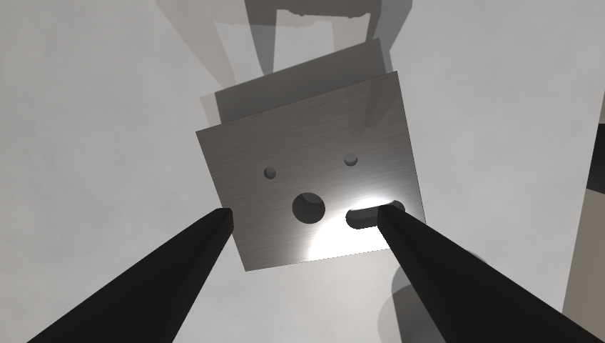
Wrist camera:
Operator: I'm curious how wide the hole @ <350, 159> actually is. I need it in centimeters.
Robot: 1
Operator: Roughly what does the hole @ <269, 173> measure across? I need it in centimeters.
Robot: 1
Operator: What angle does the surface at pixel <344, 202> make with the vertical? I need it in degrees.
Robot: 90
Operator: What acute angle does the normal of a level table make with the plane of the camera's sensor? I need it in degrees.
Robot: 74
